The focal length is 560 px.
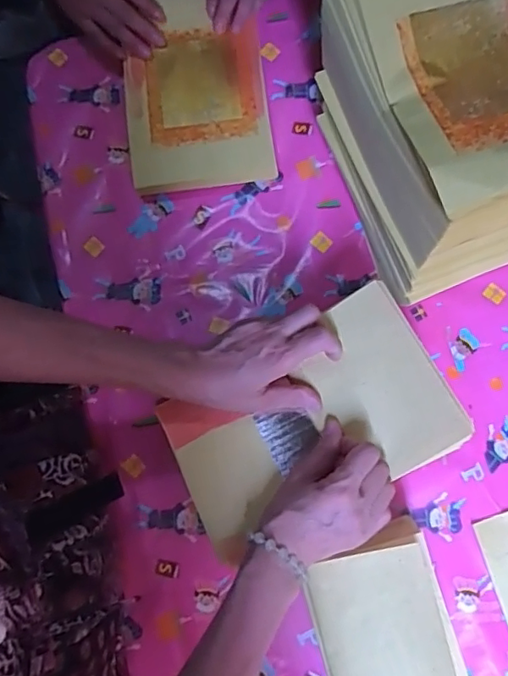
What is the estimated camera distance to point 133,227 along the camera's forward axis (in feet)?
2.143

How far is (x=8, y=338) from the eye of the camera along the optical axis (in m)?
0.408

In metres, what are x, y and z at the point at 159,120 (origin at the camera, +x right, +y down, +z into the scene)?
(-0.103, -0.244, 0.637)

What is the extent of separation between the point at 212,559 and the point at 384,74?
47.8cm

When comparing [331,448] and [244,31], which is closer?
[331,448]

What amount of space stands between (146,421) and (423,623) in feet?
1.084

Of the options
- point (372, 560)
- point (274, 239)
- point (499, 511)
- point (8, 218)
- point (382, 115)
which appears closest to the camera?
point (382, 115)

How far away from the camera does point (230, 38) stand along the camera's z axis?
0.638 metres

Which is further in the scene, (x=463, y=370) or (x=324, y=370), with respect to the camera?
(x=463, y=370)

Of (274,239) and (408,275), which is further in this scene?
(274,239)

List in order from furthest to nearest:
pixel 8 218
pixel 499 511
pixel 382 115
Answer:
1. pixel 8 218
2. pixel 499 511
3. pixel 382 115

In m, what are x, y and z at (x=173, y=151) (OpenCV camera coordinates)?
(-0.088, -0.210, 0.638)

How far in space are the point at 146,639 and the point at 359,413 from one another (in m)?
0.314

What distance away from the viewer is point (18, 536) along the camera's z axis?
1.107 ft

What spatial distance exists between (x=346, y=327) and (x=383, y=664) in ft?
0.947

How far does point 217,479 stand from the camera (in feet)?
1.639

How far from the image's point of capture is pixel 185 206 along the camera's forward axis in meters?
0.650

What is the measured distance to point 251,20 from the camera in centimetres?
62.8

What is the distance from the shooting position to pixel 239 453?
0.502 m

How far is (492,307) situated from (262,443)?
0.293 metres

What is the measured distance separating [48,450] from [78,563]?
0.099 metres

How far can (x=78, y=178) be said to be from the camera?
2.204 ft

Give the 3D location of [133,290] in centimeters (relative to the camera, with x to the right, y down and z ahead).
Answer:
(-13.2, -5.4, 64.4)
